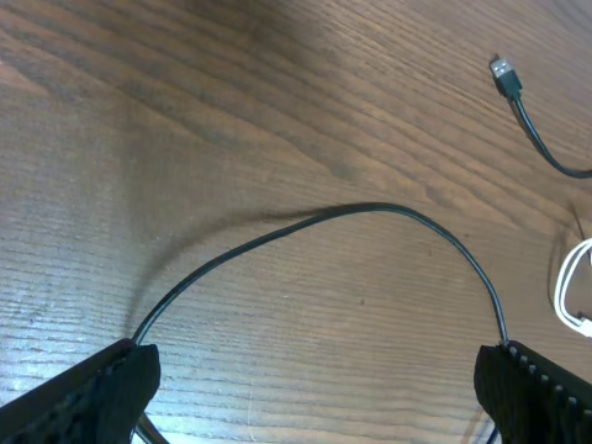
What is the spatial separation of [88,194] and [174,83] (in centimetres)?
7.6

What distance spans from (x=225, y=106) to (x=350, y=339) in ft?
0.568

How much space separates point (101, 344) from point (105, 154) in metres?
0.102

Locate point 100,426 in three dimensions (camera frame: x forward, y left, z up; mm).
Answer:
(83, 39, -41)

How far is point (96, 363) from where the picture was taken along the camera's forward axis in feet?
0.267

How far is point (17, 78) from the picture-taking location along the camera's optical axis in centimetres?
20.3

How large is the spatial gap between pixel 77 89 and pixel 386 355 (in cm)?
25.4

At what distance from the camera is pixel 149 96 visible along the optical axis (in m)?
0.224

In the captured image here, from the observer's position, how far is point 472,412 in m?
0.319

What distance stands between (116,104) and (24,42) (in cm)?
4.8

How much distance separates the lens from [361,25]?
0.887ft

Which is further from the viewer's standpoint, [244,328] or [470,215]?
[470,215]

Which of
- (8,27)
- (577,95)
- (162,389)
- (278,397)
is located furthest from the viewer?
(577,95)

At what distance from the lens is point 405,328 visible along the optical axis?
0.955 ft

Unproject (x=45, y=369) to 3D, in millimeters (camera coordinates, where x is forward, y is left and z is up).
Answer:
(211, 128, -75)

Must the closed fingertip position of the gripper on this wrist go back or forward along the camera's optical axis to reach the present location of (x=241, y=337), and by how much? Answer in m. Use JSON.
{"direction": "forward", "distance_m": 0.152}

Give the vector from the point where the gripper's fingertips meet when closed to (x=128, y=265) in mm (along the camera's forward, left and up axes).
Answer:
(128, 95, 10)

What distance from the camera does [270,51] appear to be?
0.248 m

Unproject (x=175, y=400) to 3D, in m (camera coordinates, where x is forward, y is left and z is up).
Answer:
(0.234, 0.069, -0.103)

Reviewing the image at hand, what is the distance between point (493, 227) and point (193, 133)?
0.804 feet

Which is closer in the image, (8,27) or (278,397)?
(8,27)

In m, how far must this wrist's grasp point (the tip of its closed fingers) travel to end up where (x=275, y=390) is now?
0.178

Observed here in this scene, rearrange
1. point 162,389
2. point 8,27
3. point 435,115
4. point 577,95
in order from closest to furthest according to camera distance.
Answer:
point 8,27 < point 162,389 < point 435,115 < point 577,95

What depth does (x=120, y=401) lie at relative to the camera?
0.288ft

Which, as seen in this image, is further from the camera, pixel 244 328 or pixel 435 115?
pixel 435 115

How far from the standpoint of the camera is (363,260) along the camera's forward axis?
0.277 metres

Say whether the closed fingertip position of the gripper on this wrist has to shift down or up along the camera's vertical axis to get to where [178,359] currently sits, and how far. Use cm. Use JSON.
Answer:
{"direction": "down", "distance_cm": 4.5}
